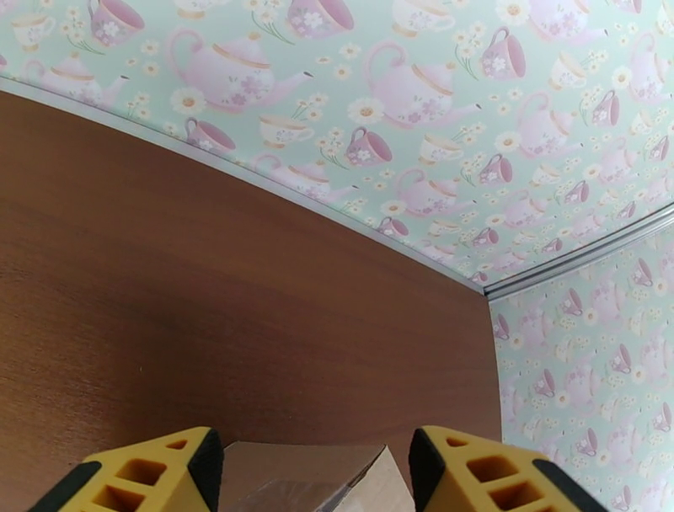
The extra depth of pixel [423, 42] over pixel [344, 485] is 4.9 inches.
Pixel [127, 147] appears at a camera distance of 11.8 inches.
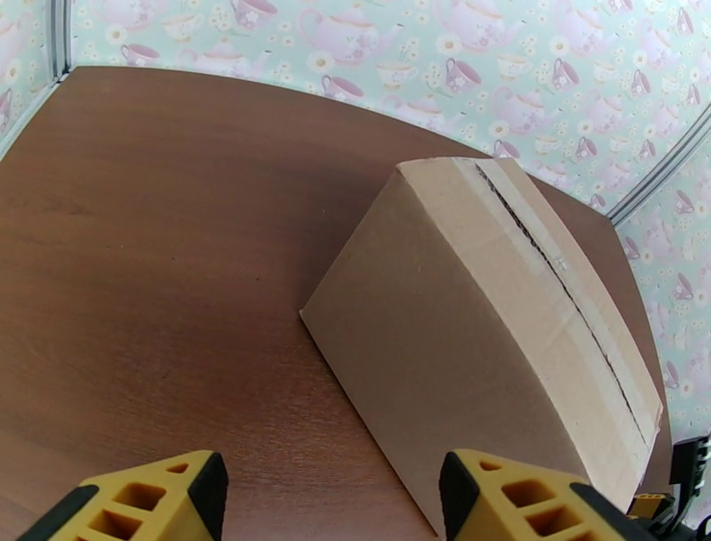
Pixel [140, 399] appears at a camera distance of 9.1 inches.
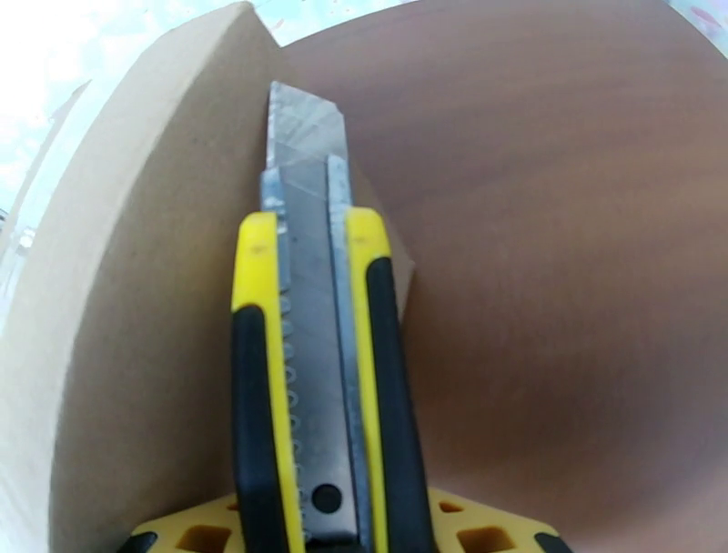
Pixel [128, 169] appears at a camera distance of 2.6 inches.
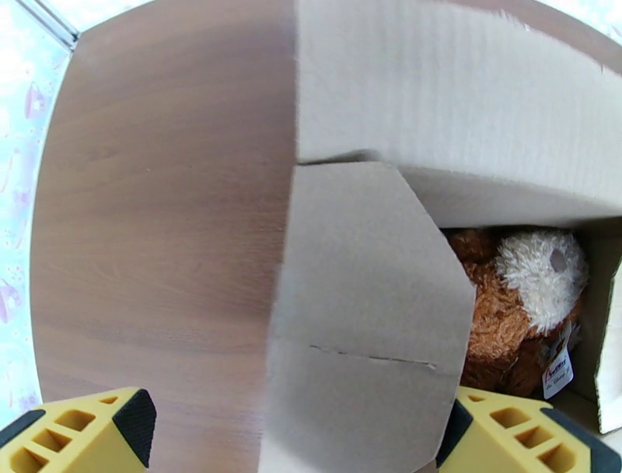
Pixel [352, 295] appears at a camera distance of 3.3 inches.
